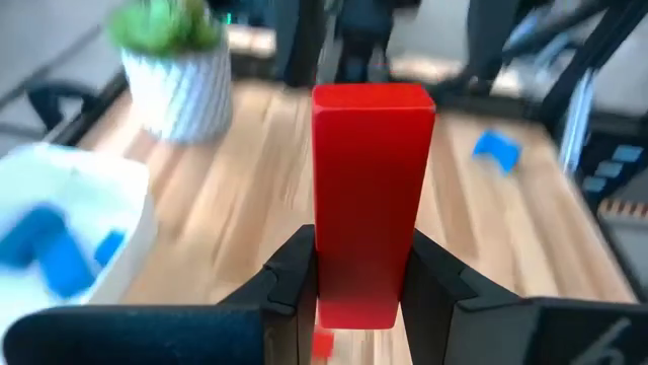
From where the picture was taken, the blue block seen at (496, 146) is about 52.0 centimetres away.
From where the picture was taken, the red bar is about 6.5 centimetres away.
The red bar has a width of 2.4 centimetres.
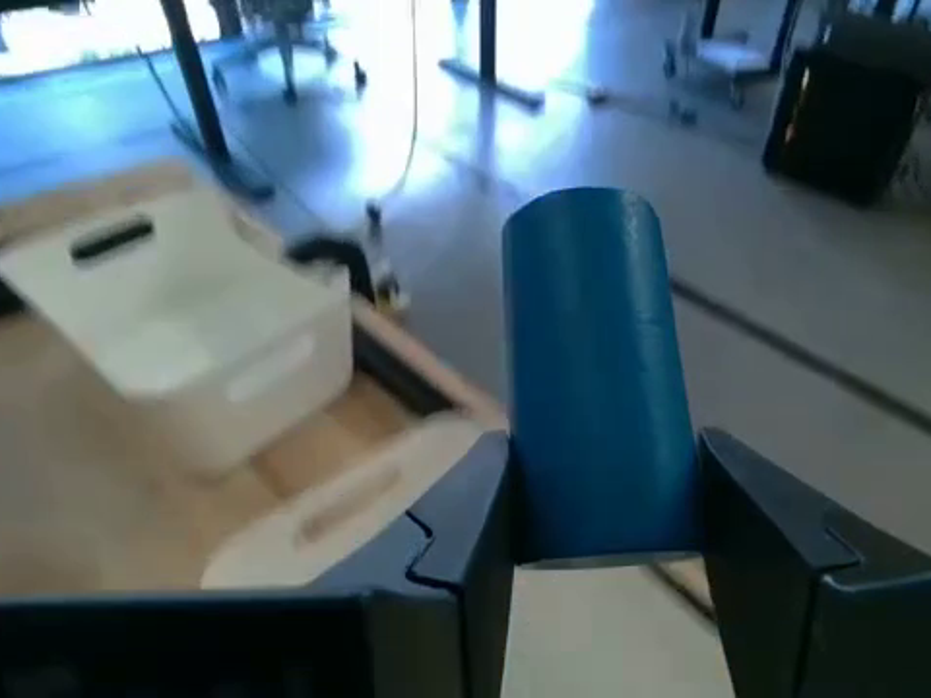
From where the picture was taken, the blue cylinder is about 9.1 centimetres away.
The blue cylinder has a width of 2.8 centimetres.
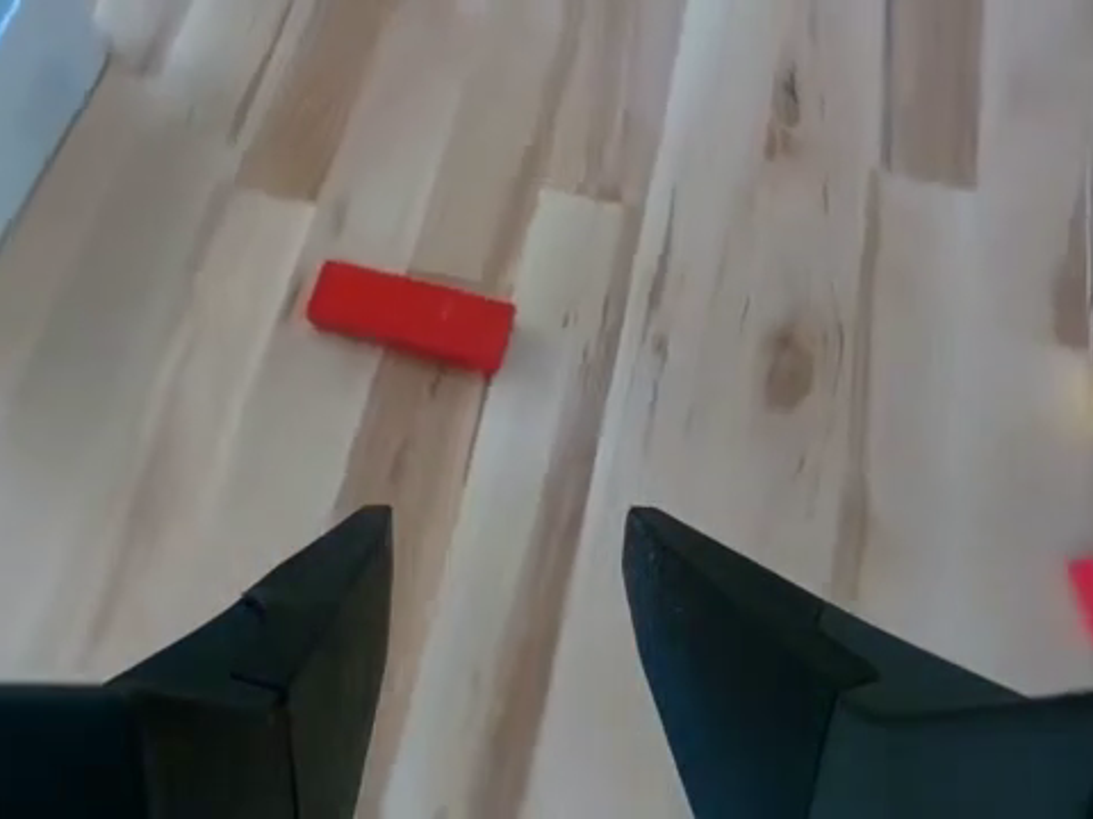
From where the picture was taken, the red bar seen at (431, 319) is about 27.6 centimetres away.
